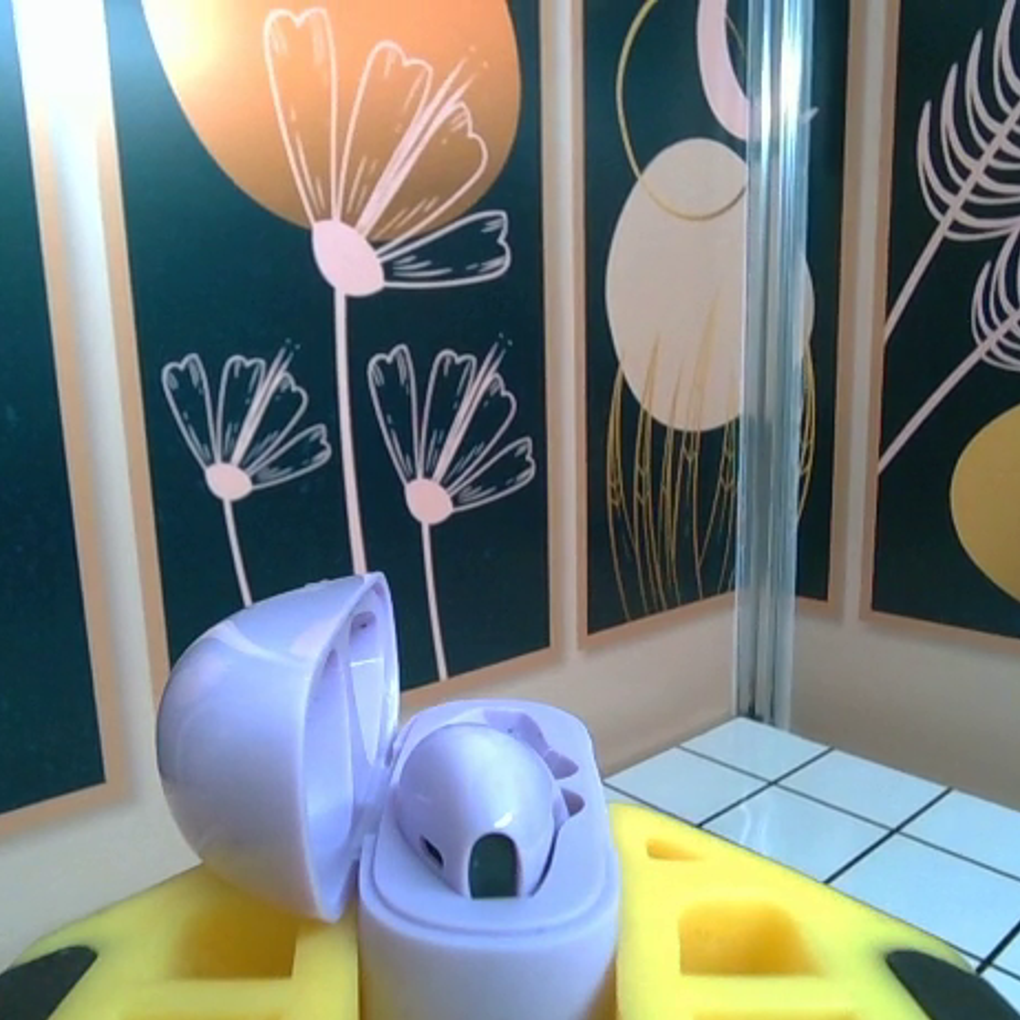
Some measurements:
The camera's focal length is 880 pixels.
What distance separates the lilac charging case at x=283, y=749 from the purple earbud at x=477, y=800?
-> 1.5 centimeters
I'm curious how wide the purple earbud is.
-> 1.4 centimeters
